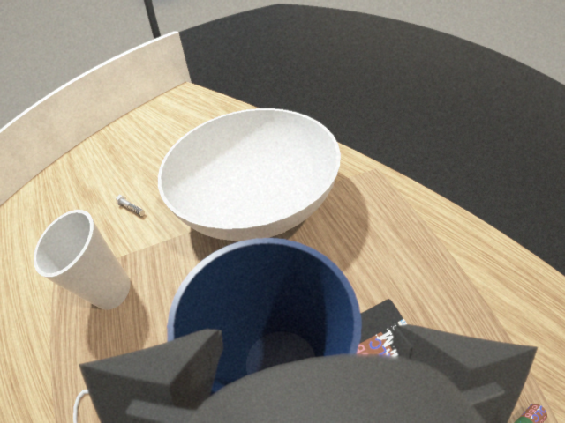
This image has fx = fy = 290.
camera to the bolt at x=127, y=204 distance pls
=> approx. 30.6cm
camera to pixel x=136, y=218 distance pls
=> approx. 30.4cm
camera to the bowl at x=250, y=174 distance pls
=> approx. 32.7cm
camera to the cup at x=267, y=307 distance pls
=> approx. 17.9cm
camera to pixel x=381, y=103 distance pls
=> approx. 169.4cm
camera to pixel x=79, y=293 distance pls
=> approx. 18.9cm
